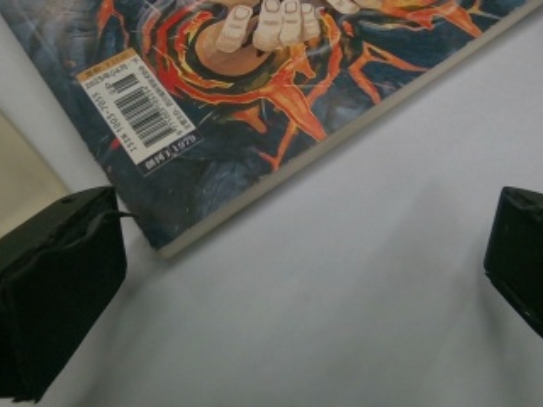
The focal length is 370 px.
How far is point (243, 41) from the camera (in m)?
0.13
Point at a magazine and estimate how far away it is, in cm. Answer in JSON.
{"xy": [262, 94], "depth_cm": 12.0}
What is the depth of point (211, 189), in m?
0.11
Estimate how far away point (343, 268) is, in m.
0.10
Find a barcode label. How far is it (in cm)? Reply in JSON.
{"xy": [138, 109], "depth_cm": 11.7}
